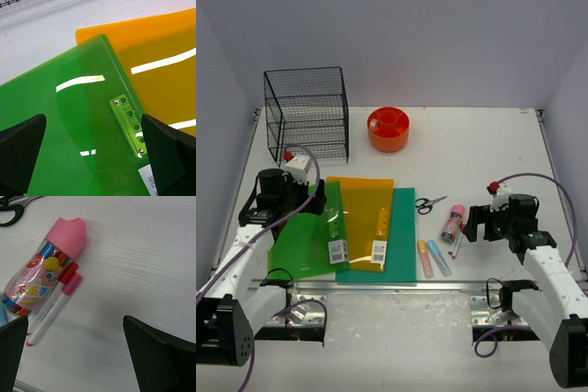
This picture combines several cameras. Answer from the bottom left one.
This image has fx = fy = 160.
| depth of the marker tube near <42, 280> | 6.9 in. |
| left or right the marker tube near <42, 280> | Left. |
